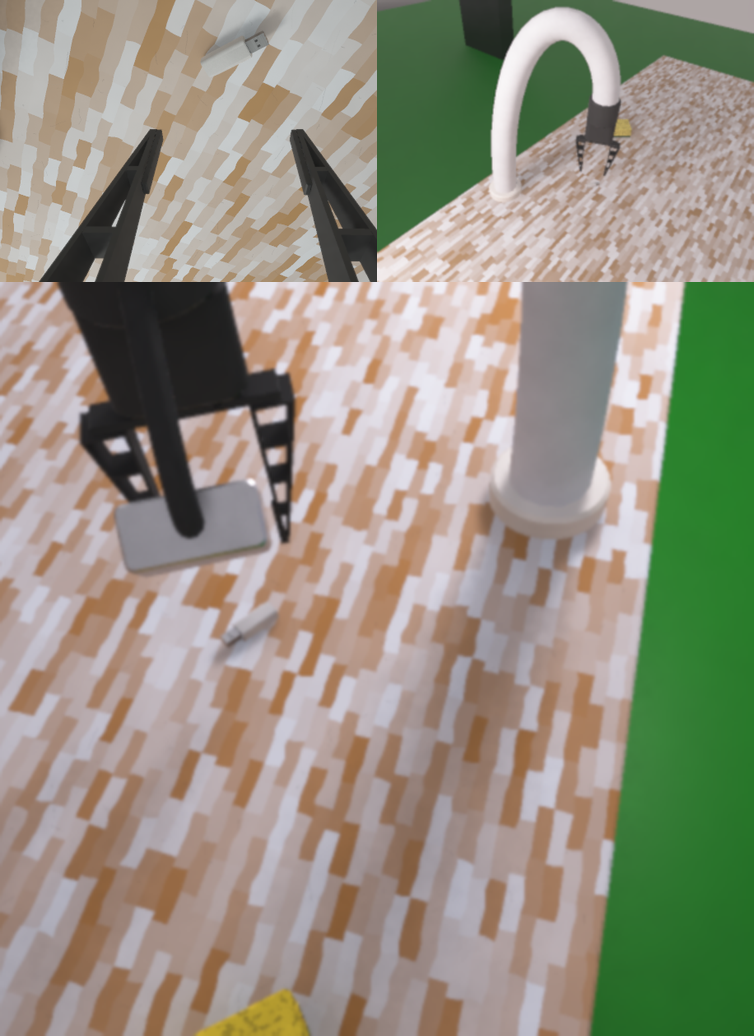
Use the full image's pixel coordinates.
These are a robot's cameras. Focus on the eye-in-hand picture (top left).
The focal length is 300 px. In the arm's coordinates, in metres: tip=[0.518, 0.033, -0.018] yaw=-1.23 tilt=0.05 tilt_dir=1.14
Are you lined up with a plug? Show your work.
Plug: pixel (233, 53)
Spot straight below the gripper: (229, 72)
Error right in the picture ~ 0.003 m
Error up in the picture ~ 0.017 m
Picture right, in the arm's axes = (cos(yaw), sin(yaw)) = (cos(-1.23), sin(-1.23)) = (0.334, -0.942)
Picture up, in the arm's axes = (-sin(yaw), cos(yaw)) = (0.942, 0.334)
Move = error right * picture right + error up * picture up = 0.003 * (0.334, -0.942) + 0.017 * (0.942, 0.334) = (0.017, 0.003) m
Goal = tip + move = (0.518, 0.033) + (0.017, 0.003) = (0.535, 0.036) m
Length of the move = sqrt(0.017**2 + 0.003**2) = 0.017 m
Lined up (within 0.02 m)? 0.017 < 0.02, so yes
